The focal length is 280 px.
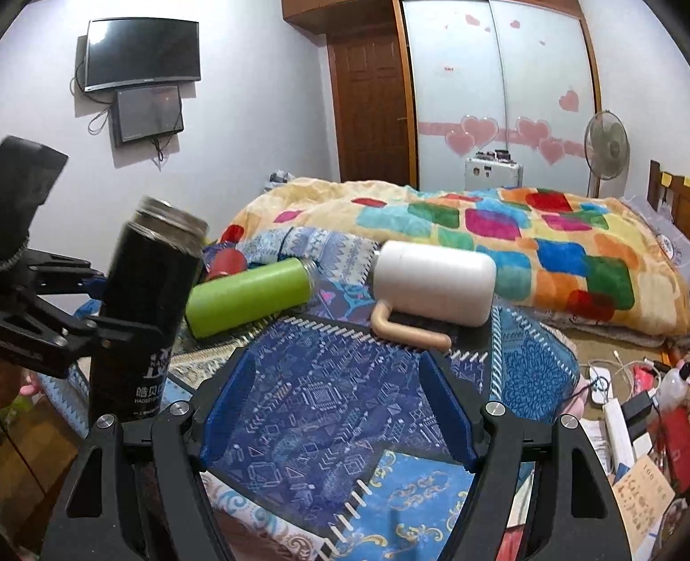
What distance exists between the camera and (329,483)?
0.504 feet

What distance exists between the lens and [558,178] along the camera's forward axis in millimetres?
1477

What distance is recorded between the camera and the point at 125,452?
0.05 m

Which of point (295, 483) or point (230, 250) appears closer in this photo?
point (295, 483)

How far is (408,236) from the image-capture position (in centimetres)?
59.8

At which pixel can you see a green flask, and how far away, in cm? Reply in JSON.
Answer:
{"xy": [249, 296], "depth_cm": 31.3}

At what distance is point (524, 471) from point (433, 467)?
0.264 feet

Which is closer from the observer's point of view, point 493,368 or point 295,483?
point 295,483

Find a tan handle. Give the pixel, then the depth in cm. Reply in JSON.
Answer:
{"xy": [409, 333], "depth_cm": 27.5}

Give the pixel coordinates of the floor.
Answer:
[599, 347]

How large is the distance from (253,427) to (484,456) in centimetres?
19.5

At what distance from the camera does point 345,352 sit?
0.915ft

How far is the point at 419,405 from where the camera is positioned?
8.31 inches

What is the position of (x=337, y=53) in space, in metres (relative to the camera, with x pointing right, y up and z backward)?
(-0.048, 2.338, -2.152)

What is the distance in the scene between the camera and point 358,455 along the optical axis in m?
0.17

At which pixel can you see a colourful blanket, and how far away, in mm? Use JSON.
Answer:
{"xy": [523, 238], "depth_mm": 609}

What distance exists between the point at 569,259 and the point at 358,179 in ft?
8.32

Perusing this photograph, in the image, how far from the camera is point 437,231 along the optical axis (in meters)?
0.63

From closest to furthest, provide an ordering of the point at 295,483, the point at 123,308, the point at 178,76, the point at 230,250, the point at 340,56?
the point at 123,308, the point at 295,483, the point at 230,250, the point at 178,76, the point at 340,56

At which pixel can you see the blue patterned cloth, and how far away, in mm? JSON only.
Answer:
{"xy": [326, 404], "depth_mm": 220}

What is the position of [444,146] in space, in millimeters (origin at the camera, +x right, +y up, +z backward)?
(744, 989, -1797)

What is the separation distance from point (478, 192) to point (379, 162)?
1853mm
